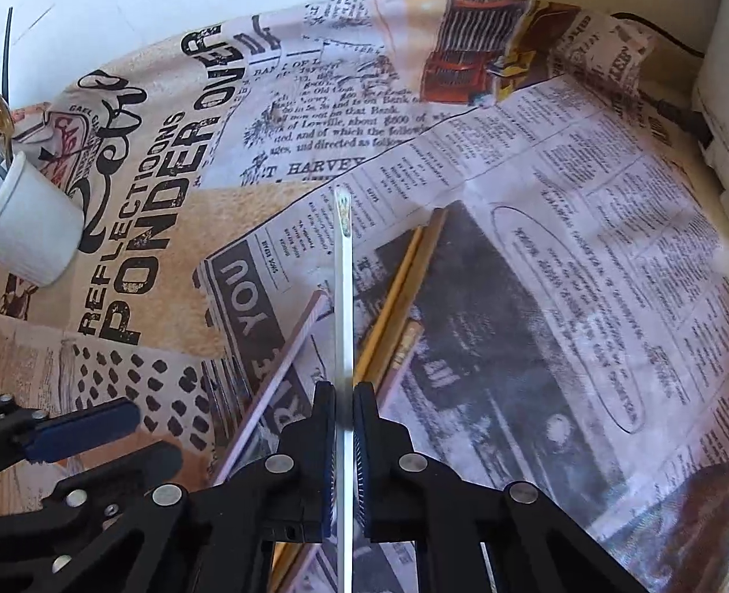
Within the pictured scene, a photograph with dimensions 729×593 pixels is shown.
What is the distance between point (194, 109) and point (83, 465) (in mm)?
298

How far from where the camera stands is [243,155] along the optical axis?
8.76 inches

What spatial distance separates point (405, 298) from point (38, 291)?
0.31 metres

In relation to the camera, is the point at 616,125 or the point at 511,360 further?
the point at 616,125

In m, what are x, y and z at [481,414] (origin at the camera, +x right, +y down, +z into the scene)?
(0.051, 0.050, 0.141)

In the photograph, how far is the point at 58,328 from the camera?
198 mm

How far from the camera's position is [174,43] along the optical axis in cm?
22.2

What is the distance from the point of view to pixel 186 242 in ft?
0.66

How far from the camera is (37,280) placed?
0.20 metres

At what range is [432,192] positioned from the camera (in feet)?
0.61

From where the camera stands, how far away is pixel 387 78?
0.23 m

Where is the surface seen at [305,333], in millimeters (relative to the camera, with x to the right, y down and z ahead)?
(-28, 17, 166)

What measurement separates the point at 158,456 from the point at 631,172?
295 mm

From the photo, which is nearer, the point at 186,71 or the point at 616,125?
the point at 616,125

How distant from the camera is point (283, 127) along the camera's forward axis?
22.5cm

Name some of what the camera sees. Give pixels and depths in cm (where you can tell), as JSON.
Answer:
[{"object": "yellow chopsticks", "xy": [394, 294], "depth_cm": 16.5}, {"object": "gold spoon", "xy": [2, 115]}, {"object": "white cup", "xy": [25, 231]}, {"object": "white chopstick", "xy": [343, 294], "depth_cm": 13.5}, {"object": "pink chopstick", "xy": [284, 364], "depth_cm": 16.1}, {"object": "cloth", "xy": [186, 329], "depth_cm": 17.9}]

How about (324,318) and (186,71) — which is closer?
(324,318)

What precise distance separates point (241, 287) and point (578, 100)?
0.27 meters
